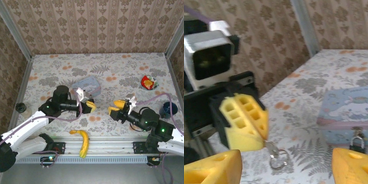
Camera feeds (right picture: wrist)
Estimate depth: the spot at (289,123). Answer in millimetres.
Around 547 mm.
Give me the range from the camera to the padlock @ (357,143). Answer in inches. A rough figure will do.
It's roughly 14 in from the lens.
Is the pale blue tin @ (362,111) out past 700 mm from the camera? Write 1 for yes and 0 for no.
0
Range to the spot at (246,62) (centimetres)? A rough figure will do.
Approximately 80 cm.
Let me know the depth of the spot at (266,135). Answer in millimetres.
It's 177 mm away.
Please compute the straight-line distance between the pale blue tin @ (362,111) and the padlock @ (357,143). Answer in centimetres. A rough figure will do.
About 7 cm.
